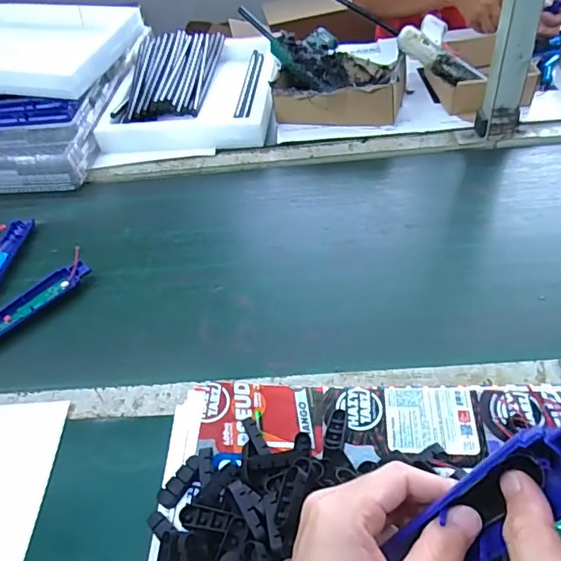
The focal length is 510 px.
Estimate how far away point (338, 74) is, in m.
0.860
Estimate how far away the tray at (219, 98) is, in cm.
98.4
